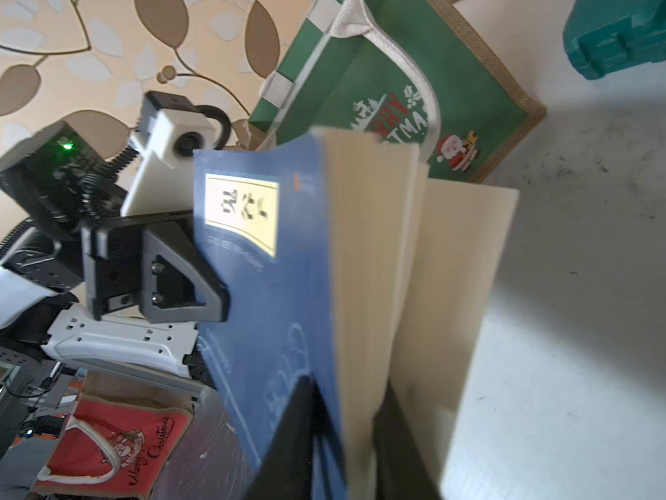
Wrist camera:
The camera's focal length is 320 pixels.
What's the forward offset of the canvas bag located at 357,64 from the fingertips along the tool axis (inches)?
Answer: 10.3 in ahead.
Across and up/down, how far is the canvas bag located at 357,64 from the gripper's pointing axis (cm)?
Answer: Move the gripper 1.8 cm to the right and 7.0 cm up.
